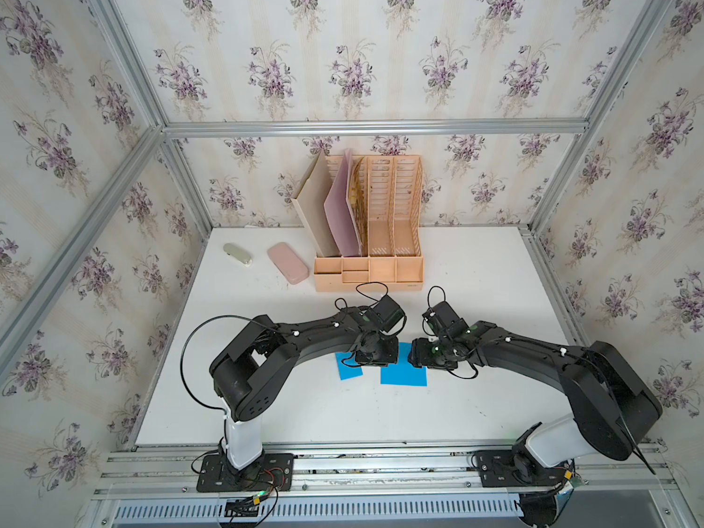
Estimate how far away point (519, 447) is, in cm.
66.5
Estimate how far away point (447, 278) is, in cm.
109.1
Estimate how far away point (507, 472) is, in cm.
74.2
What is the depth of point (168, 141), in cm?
96.2
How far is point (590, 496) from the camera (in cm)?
72.4
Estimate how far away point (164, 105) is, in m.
0.93
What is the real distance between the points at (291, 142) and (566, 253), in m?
0.95
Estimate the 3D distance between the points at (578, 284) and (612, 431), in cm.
73.6
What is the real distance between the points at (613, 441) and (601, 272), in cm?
67.5
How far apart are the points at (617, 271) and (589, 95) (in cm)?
48.2
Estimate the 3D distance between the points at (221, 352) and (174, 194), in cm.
75.5
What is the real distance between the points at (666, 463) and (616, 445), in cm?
52.7
